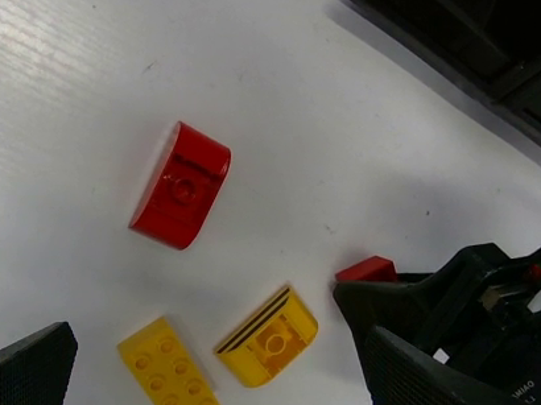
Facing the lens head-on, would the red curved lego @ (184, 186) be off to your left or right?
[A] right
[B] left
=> A
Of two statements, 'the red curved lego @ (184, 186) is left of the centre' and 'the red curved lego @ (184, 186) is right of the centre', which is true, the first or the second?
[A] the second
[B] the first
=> B
